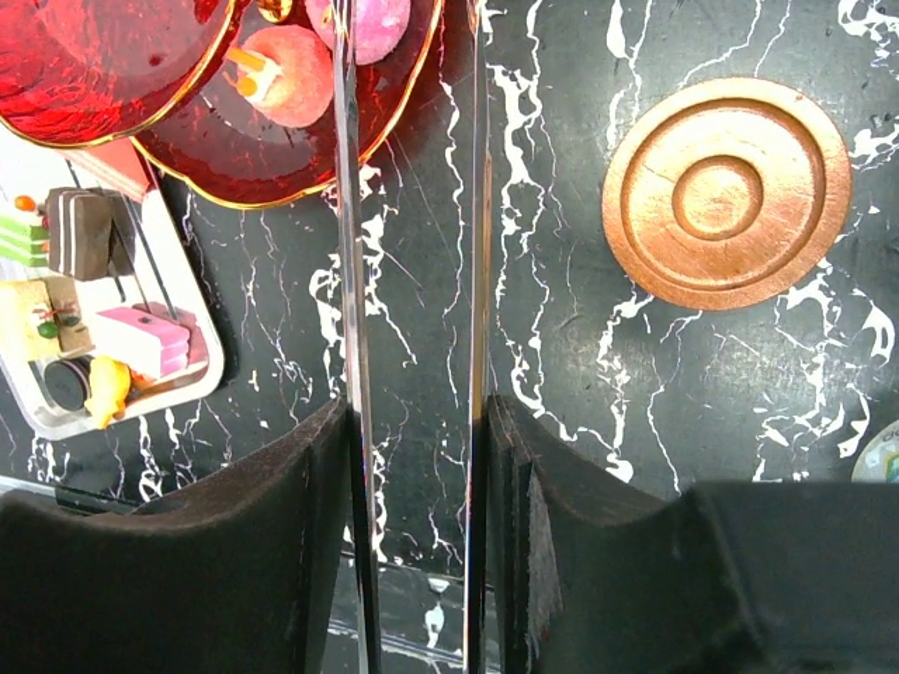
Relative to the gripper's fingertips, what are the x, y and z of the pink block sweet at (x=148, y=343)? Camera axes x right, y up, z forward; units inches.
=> -8.4, 0.6, 9.9
